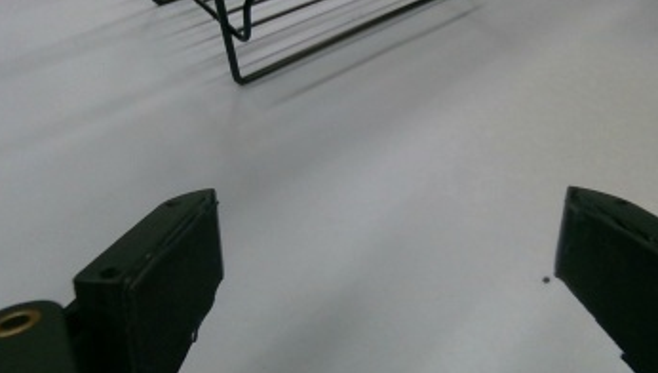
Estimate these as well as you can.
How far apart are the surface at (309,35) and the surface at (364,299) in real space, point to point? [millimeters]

176 millimeters

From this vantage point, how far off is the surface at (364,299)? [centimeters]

15.5 centimeters

